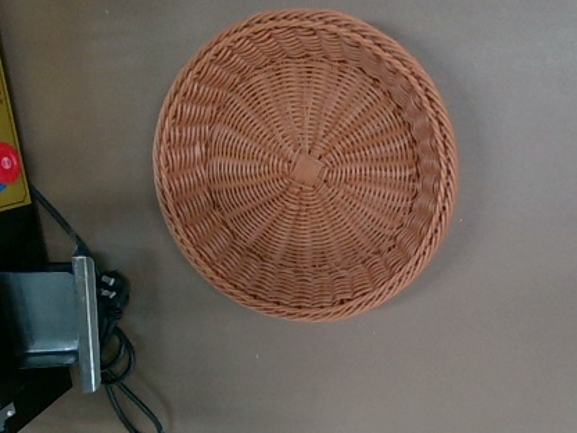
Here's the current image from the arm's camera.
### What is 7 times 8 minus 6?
7 times 8 minus 6 is 50.

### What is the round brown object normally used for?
It is a basket, normally used for holding things such as bread or fruit.

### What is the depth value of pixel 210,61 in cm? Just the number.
51.7

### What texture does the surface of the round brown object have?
It has a woven texture, with strands spreading out from the center and a braided rim.

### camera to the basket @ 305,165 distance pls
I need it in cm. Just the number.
55.2

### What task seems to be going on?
Unclear, perhaps placing something in a basket

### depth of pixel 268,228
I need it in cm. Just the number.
57.7

